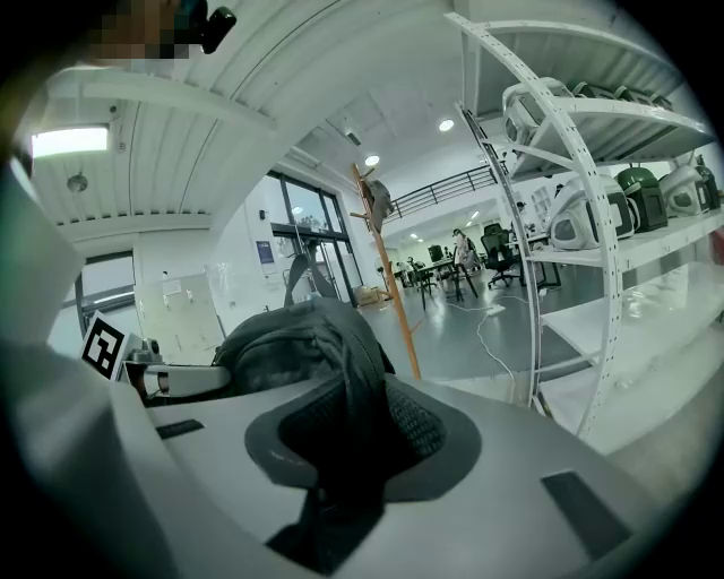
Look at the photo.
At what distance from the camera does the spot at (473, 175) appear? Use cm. Somewhere near 458.6cm.
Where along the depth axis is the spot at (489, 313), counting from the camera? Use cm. 184.1cm or so.
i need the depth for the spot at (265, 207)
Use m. Around 3.126m.
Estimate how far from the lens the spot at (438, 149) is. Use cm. Looks like 481.4cm.
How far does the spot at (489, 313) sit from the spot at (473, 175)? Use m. Somewhere around 5.416m.
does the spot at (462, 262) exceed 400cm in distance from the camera nope
